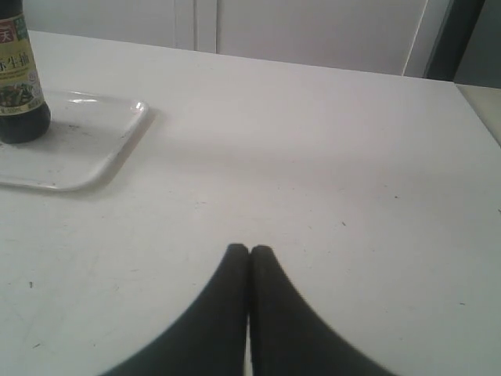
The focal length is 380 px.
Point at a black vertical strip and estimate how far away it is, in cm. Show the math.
Pixel: (463, 12)
Endpoints: (440, 33), (468, 43)
Size in the image = sqrt((468 - 440)^2 + (43 - 33)^2) = 30 px
True size: about 6.9 cm
Distance = focal length * true size / size in the image = 380 * 6.9 / 30 = 87.4 cm
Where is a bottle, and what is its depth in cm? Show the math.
Pixel: (25, 113)
Endpoints: (25, 23), (25, 142)
Size in the image = 142 - 23 = 119 px
True size: about 12.2 cm
Distance = focal length * true size / size in the image = 380 * 12.2 / 119 = 39.0 cm
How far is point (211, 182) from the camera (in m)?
0.398
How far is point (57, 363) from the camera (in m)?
0.241
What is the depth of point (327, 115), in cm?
53.7
